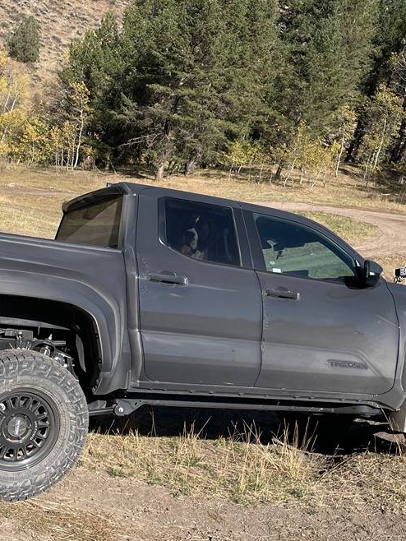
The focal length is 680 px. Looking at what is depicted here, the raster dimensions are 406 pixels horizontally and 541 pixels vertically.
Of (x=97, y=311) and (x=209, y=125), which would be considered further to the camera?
(x=209, y=125)

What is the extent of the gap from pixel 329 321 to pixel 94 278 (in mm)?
1897

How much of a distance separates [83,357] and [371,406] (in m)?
2.40

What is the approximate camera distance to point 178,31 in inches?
1557

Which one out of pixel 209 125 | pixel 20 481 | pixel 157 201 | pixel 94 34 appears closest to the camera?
pixel 20 481

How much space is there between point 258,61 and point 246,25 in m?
2.80

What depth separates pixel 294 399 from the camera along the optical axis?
5267 millimetres

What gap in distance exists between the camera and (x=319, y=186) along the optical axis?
43721 millimetres

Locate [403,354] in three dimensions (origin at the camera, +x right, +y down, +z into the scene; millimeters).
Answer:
(1625, 673, 5644)

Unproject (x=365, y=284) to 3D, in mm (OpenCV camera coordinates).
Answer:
(1291, 107, 5508)

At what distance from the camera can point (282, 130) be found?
44.2 meters

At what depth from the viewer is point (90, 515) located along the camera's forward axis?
440 centimetres

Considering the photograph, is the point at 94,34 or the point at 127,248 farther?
the point at 94,34

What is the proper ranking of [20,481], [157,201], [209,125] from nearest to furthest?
[20,481] → [157,201] → [209,125]

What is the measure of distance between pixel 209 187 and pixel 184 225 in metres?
34.5

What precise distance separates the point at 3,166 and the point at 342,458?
49.2m

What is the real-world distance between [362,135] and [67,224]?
5318 cm

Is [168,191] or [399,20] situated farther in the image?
[399,20]

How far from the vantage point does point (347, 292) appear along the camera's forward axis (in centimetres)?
547

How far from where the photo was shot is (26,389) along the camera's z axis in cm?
424

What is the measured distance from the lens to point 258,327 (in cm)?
500

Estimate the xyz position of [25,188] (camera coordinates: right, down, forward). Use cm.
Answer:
(-1017, -472, 3883)

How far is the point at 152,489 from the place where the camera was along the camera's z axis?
16.3 feet
